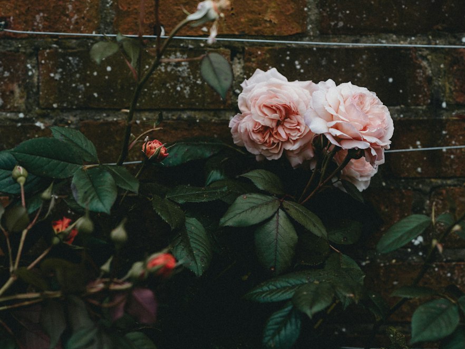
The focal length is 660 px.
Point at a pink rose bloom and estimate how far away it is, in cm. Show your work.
Location: (273, 117)
Edge pixels: (262, 70), (291, 165)
Size in the image = sqrt((291 - 262)^2 + (165 - 70)^2) = 99 px
Physical size: about 10.0 cm
Distance from the camera = focal length * physical size / size in the image = 660 * 10.0 / 99 = 66.7 cm
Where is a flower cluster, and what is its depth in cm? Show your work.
Location: (310, 117)
Edge pixels: (239, 106), (390, 138)
Size in the image = sqrt((390 - 239)^2 + (138 - 106)^2) = 154 px
Physical size: about 15.5 cm
Distance from the camera = focal length * physical size / size in the image = 660 * 15.5 / 154 = 66.4 cm
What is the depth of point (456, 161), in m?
0.777
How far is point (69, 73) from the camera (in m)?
0.767
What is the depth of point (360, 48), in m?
0.774
